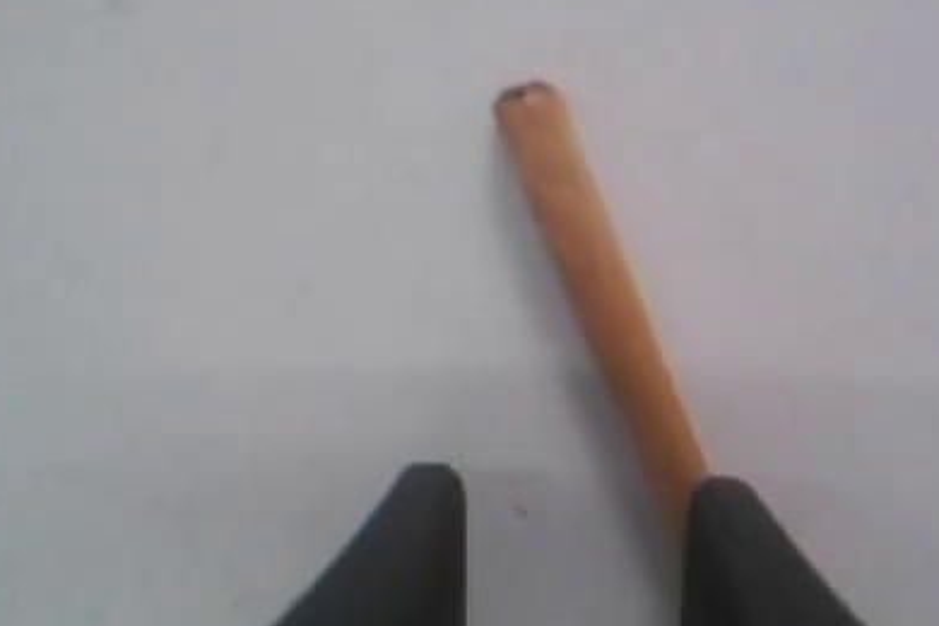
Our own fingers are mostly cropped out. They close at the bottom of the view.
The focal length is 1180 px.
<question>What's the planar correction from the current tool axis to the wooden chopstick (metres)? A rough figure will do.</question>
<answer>right: 0.00 m, up: 0.03 m</answer>
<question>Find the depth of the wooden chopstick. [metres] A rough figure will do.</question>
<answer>0.13 m</answer>
